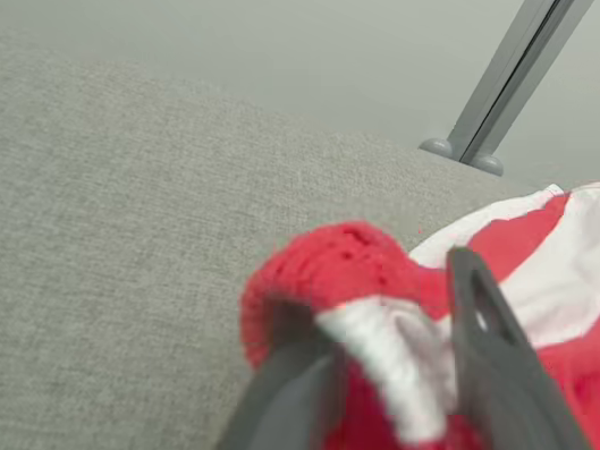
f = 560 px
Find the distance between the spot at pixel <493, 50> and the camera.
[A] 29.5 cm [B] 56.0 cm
B
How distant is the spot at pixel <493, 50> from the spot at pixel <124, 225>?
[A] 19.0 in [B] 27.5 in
A
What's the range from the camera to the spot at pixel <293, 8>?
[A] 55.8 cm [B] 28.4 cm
A
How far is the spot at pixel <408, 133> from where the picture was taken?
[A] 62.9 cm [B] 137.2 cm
A
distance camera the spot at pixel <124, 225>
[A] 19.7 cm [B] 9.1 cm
A
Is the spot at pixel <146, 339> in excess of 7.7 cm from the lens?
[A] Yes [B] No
A
